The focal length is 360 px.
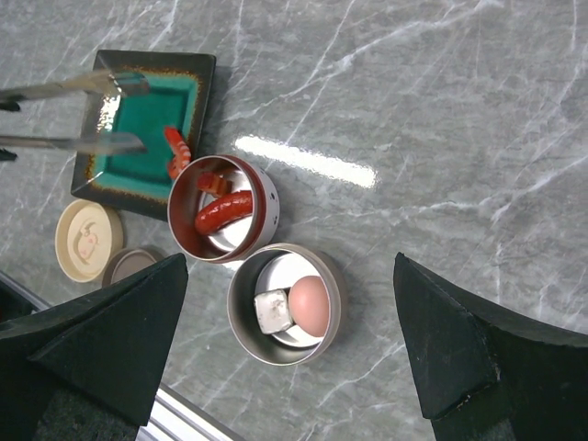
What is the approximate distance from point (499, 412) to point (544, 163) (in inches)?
12.06

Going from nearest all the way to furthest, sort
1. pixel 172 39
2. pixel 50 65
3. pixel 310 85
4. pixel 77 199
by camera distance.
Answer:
pixel 310 85, pixel 172 39, pixel 77 199, pixel 50 65

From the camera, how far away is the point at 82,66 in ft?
1.808

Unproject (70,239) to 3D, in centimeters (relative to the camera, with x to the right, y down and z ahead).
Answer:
(-33.9, 3.1, 52.7)

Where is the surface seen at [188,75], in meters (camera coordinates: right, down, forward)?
(-0.138, -0.176, 0.443)

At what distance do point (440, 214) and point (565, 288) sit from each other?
116 millimetres

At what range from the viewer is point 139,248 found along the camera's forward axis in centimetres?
47.6

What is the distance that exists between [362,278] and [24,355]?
32.3cm

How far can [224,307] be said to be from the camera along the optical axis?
42.6cm

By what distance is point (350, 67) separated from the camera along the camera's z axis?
0.382 m

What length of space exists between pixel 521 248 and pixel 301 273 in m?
0.204

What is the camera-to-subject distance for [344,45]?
38.6cm

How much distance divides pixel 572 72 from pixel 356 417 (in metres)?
0.372

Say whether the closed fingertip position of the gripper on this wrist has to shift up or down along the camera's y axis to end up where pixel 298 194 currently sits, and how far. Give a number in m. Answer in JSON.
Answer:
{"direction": "up", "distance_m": 0.045}

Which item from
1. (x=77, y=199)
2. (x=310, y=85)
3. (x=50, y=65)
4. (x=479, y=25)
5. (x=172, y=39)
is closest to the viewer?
(x=479, y=25)

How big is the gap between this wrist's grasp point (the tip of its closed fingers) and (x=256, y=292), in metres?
0.255

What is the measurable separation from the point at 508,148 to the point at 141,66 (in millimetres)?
446

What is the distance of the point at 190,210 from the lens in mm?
416

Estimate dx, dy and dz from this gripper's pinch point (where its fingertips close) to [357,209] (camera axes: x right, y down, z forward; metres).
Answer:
(0.064, -0.028, 0.221)

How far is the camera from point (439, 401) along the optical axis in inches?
3.88

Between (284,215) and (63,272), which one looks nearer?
(284,215)

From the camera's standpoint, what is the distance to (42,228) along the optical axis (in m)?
0.567

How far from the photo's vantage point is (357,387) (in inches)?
14.18

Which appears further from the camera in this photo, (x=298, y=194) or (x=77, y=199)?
(x=77, y=199)

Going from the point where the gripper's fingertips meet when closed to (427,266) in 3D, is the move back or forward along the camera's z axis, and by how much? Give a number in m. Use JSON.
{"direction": "forward", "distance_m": 0.192}

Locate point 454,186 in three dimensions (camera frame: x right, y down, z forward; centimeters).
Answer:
(14.3, -2.9, 33.6)
